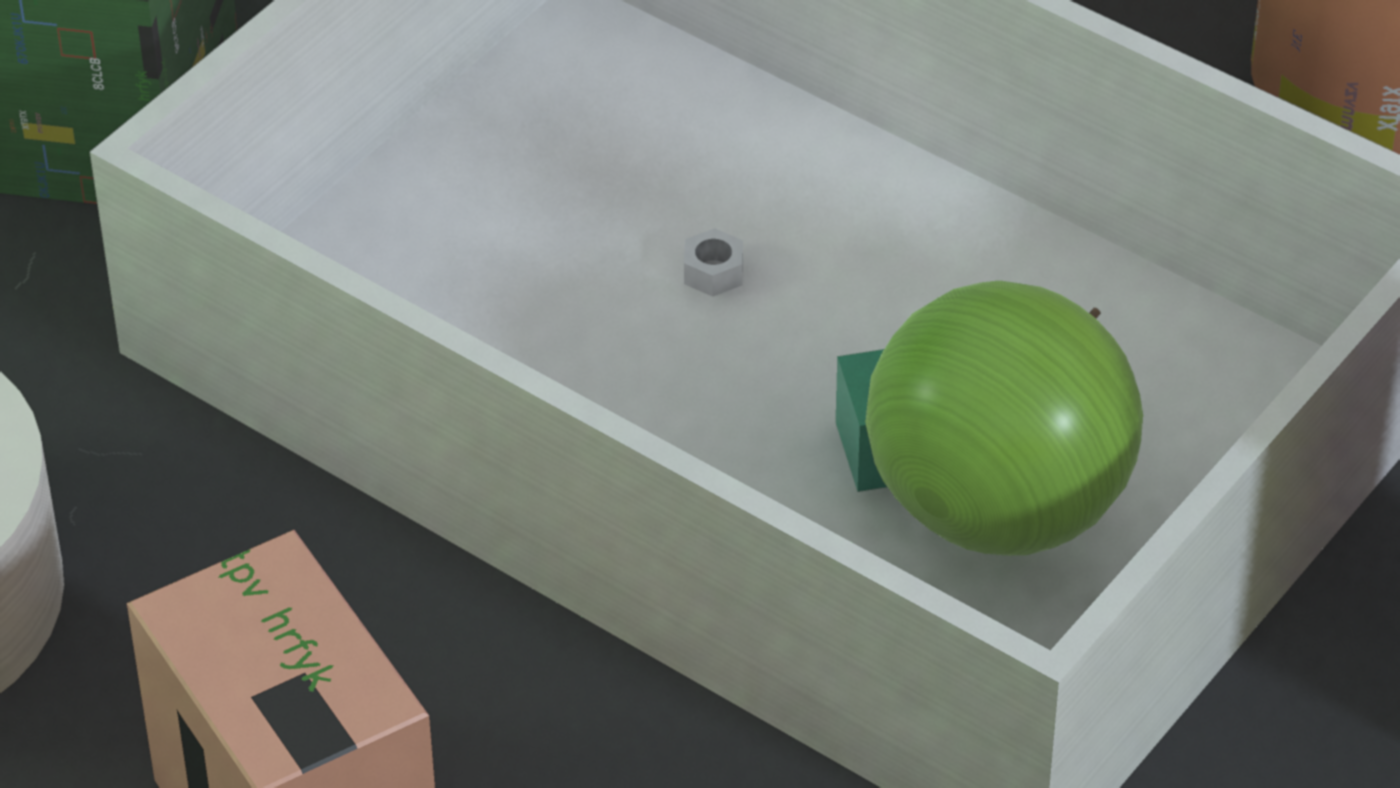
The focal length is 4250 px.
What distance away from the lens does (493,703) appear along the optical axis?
1.072 meters

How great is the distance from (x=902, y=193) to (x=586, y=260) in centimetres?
9.2

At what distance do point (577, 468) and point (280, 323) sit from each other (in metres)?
0.097

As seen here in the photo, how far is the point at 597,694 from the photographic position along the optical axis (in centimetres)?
107.4

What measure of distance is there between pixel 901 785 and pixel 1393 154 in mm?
212

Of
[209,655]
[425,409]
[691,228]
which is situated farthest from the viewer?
[691,228]

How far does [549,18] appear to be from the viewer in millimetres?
1246

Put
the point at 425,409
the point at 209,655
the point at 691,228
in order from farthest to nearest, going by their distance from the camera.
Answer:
the point at 691,228 → the point at 425,409 → the point at 209,655

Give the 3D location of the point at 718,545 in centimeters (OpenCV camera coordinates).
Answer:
(0.4, 3.7, 103.2)

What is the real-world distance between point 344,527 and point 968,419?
0.179 metres

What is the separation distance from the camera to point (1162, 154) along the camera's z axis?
3.758 feet

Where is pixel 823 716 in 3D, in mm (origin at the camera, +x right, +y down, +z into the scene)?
(31, 80, 1049)

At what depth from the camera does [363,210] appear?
1.190 metres

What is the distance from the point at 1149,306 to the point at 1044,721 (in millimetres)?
203

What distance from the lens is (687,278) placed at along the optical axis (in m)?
1.167

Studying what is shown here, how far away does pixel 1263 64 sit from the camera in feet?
3.963

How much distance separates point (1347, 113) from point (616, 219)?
207 mm

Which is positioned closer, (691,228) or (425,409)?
(425,409)

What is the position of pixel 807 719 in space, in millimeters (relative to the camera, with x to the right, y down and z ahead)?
(27, 81, 1055)

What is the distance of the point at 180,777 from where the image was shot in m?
1.028

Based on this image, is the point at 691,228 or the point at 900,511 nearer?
the point at 900,511

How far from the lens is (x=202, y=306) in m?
1.115
